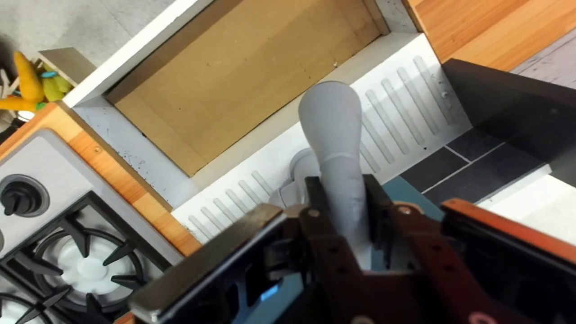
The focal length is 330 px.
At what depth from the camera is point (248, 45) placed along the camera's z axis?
0.399m

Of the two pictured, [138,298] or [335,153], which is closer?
[138,298]

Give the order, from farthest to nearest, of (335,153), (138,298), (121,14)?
1. (121,14)
2. (335,153)
3. (138,298)

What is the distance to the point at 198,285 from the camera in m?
0.087

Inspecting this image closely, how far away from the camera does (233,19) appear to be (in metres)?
0.385

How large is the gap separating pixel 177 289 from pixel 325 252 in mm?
41

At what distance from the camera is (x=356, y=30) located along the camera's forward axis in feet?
1.326

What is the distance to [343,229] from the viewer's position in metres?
0.116

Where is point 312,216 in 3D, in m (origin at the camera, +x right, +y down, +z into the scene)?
(0.009, 0.021, 0.125)

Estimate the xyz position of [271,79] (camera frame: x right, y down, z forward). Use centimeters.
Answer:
(-2.0, -10.4, 42.0)

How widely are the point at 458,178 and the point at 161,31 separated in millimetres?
316

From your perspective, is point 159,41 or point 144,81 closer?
point 159,41

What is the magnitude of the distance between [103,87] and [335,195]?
1.110ft

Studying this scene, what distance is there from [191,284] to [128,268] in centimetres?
33.4

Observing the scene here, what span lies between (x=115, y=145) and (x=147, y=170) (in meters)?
0.045

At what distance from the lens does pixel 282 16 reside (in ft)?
1.276

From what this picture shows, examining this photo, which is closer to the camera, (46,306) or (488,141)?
(488,141)

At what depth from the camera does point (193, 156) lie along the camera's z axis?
45.6 centimetres

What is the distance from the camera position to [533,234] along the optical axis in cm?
10.5

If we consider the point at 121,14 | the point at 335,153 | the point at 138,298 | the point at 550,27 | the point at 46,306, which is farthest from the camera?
the point at 121,14

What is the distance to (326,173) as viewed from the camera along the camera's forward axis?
164 mm

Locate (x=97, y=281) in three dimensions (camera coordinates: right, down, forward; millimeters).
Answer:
(-215, 135, 375)

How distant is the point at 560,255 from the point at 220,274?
0.316 ft
